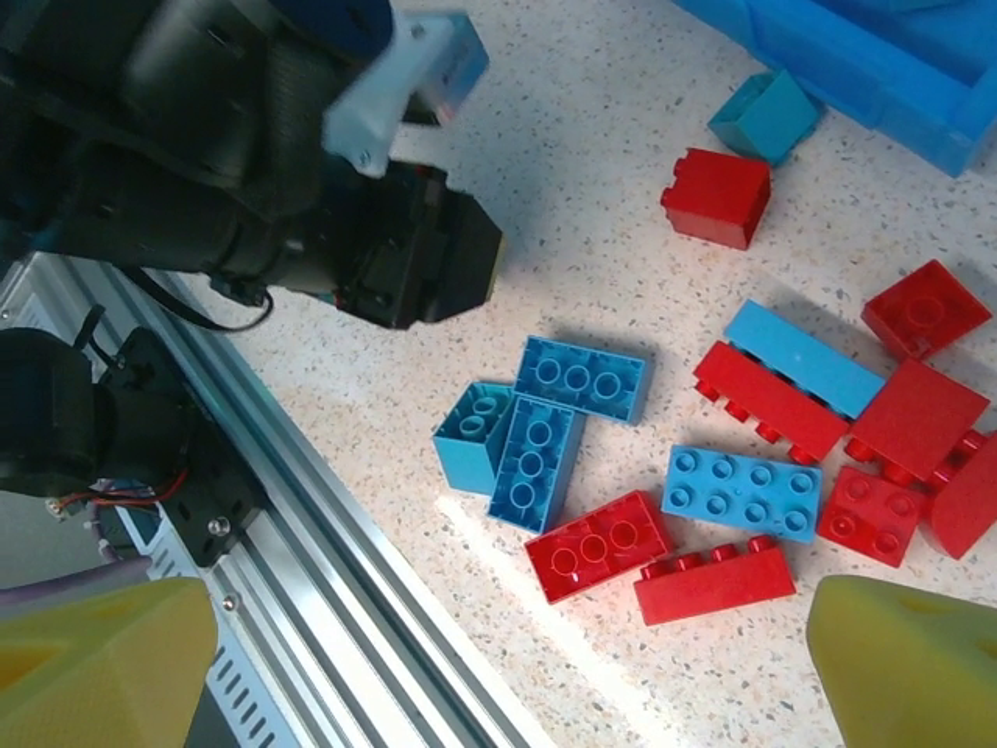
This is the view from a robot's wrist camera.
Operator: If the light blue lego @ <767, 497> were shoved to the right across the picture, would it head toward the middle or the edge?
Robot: the edge
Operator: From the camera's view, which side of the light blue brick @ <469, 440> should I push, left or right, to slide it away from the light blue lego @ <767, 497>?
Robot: right
